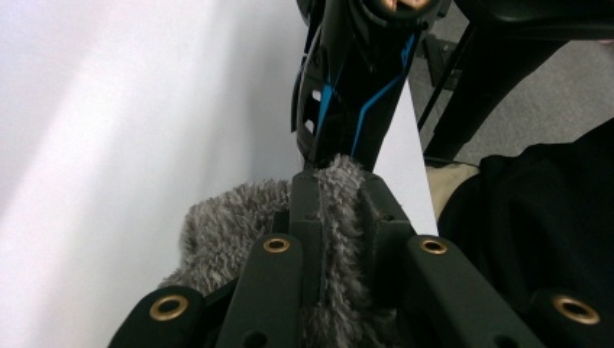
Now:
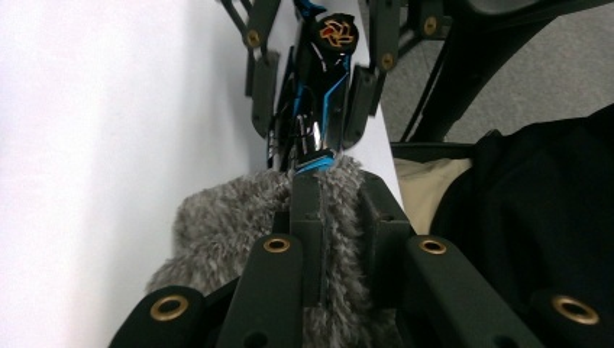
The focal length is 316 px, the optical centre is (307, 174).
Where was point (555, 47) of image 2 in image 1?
[557, 113]
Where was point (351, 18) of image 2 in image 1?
out of view
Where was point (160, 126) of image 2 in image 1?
[217, 62]
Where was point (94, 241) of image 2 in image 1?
[149, 136]
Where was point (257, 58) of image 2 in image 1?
moved
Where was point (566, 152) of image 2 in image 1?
[570, 160]
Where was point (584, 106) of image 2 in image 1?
hidden
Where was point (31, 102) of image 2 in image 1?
[113, 25]
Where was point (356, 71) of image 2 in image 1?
moved
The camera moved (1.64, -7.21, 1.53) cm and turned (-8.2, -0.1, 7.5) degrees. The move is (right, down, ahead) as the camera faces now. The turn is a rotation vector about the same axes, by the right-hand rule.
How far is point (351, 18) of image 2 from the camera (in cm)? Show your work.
Match in image 1: out of view, so can't triangulate
Depth by eye ≈ 14.2 cm
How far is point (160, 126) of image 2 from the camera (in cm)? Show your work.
Match in image 1: (217, 62)
Lens distortion: small
Without the rotation = (217, 62) rotated by (8.2, 0.1, -7.5) degrees = (194, 22)
Shift in y = 22 - 126 = -104 px
Pixels from centre = 22 - 174 = -152 px
Depth = (focal length * move down - pixels from centre * move ahead) / shift = (316 * (-7.21) - (-152) * 1.53) / (-104) = (-2278.36 - (-232.56)) / (-104) = -2045.8 / (-104) = 19.7 cm
